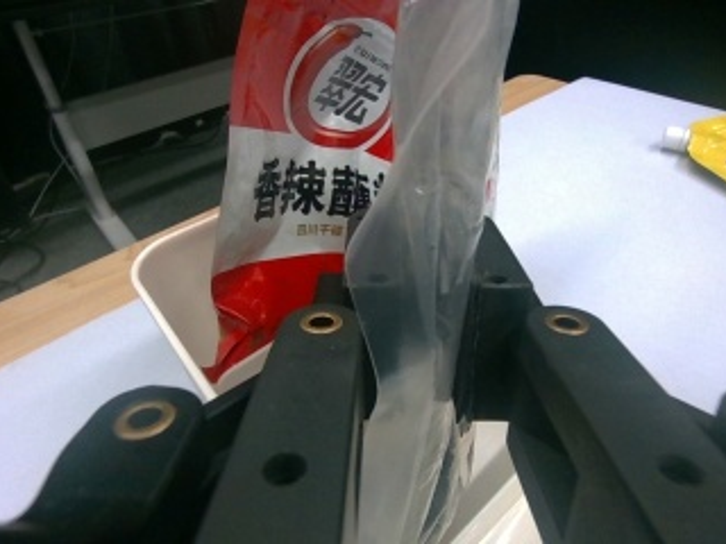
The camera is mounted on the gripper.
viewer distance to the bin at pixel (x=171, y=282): 23.2 cm
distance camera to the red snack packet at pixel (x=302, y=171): 23.6 cm
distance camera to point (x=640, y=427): 5.6 cm
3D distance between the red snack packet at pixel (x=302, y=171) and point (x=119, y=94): 152.6 cm
